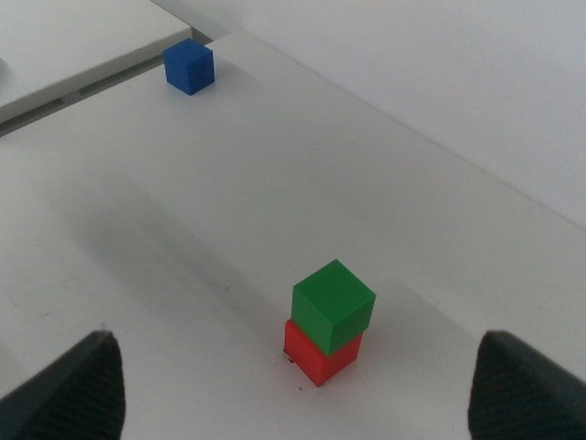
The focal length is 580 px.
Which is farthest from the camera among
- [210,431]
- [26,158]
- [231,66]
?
[231,66]

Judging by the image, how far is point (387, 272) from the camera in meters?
0.63

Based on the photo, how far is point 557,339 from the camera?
58.8 centimetres

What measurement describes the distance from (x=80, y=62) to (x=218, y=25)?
26.0 cm

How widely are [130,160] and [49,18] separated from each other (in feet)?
1.18

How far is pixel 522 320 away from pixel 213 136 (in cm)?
42.3

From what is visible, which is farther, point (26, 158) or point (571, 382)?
point (26, 158)

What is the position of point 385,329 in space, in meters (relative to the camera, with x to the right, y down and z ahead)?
(0.092, 0.108, 0.582)

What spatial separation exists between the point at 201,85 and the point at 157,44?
0.447 ft

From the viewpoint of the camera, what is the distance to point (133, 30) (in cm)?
89.6

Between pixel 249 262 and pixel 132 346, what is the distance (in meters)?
0.15

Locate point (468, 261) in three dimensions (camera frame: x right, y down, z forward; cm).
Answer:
(19.2, 4.5, 64.5)

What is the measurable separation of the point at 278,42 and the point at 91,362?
0.86 meters

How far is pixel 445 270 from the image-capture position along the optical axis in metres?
0.64

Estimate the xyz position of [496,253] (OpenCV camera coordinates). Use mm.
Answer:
(225, 37, 654)

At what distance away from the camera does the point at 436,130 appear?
2.518 ft

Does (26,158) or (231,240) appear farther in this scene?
(26,158)

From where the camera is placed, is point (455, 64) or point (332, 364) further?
point (455, 64)

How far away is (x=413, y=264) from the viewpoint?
63.6cm

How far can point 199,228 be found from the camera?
0.65m

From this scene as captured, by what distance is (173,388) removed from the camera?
1.731ft

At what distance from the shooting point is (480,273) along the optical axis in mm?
634

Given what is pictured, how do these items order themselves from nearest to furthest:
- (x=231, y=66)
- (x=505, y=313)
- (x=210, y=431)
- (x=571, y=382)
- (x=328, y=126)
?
(x=571, y=382), (x=210, y=431), (x=505, y=313), (x=328, y=126), (x=231, y=66)
